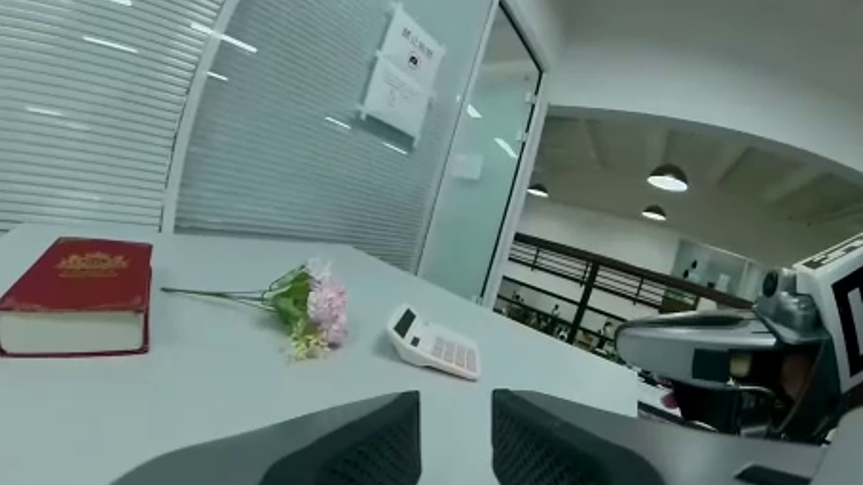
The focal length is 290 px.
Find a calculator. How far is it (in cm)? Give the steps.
Pixel: (437, 341)
Opposite edges: (387, 323), (479, 372)
Size in the image = √((479 − 387)² + (372 − 323)²) = 104 px
Actual size ≈ 15.0 cm
Depth = focal length × actual size / size in the image = 290 × 15.0 / 104 = 41.8 cm
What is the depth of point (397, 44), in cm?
100.8
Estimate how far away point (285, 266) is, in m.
0.650
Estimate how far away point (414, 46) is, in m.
1.074
